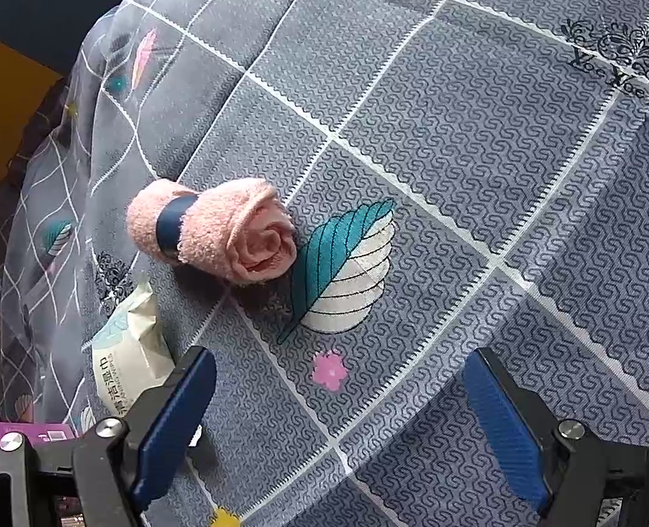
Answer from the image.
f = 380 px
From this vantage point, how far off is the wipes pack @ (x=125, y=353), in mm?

210 mm.

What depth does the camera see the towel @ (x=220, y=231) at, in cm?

16.5 cm.

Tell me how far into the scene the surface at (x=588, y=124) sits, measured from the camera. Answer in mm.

117 mm.

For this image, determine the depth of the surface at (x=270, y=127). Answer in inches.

8.6 in.

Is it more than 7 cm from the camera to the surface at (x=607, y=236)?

Yes.

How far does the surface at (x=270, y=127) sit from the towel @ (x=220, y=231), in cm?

8.8 cm.

